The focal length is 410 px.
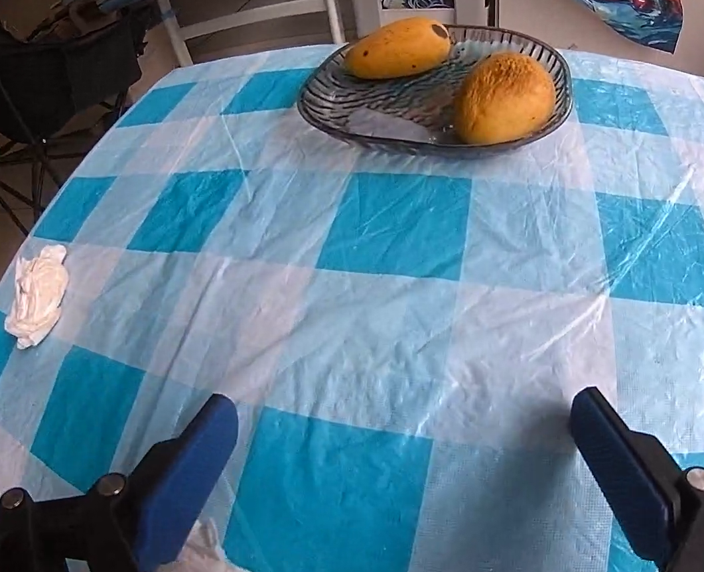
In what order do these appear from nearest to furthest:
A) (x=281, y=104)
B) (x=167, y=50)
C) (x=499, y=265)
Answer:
(x=499, y=265), (x=281, y=104), (x=167, y=50)

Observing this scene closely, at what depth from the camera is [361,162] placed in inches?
7.28

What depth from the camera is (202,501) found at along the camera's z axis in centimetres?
8.8

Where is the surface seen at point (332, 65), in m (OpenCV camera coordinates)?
(-0.015, -0.135, 0.225)

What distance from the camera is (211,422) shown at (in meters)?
0.100

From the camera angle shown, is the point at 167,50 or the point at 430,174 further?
the point at 167,50

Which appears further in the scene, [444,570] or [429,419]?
[429,419]

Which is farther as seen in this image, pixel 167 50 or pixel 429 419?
pixel 167 50

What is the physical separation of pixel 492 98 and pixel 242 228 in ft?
0.406

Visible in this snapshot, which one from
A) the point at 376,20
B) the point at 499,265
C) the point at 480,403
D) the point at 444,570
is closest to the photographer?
the point at 444,570

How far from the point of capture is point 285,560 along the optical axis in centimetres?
9.5

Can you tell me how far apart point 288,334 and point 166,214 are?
0.107 meters

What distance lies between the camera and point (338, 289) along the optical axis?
0.145 meters

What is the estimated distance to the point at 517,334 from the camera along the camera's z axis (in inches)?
4.78

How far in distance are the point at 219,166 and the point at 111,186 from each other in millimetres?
84

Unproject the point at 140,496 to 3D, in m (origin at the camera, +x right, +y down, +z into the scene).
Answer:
(-0.044, 0.041, 0.066)

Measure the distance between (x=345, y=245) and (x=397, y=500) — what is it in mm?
94

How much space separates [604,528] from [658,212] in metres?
0.129

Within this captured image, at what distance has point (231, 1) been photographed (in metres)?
1.111

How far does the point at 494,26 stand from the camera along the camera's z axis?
858mm

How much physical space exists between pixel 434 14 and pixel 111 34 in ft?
2.625

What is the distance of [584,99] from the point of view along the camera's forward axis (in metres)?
0.188

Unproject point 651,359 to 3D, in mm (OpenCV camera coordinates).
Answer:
(95, 24, 104)
